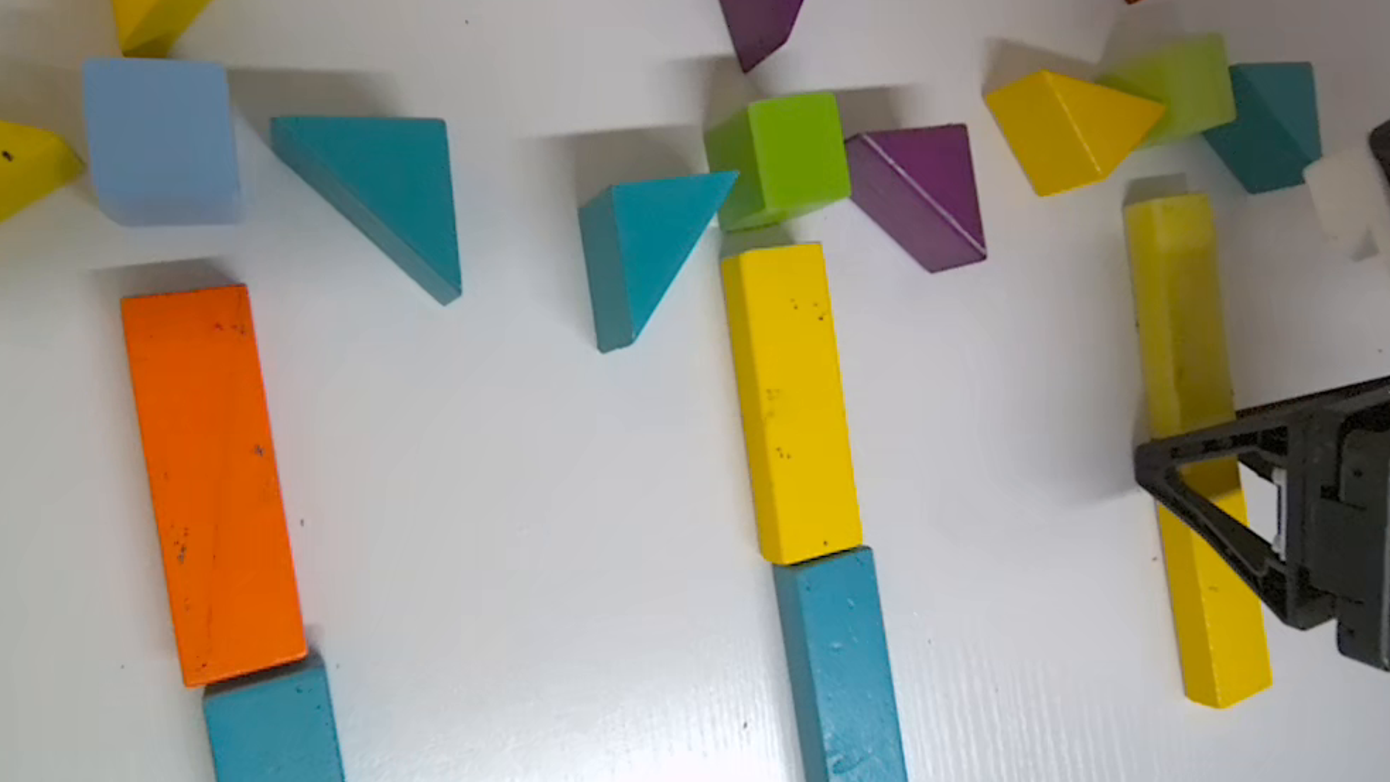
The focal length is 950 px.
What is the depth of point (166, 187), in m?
0.213
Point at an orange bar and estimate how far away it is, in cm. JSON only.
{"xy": [184, 331], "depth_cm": 22.9}
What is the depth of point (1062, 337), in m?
0.345
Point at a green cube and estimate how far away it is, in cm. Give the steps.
Pixel: (778, 143)
Endpoints: (732, 169), (844, 148)
Apparent size = sqrt((844 - 732)^2 + (169 - 148)^2) = 114 px
Real size ≈ 3.4 cm
Distance from the camera = focal length * real size / apparent size = 950 * 3.4 / 114 = 28.3 cm
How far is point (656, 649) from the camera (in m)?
0.287
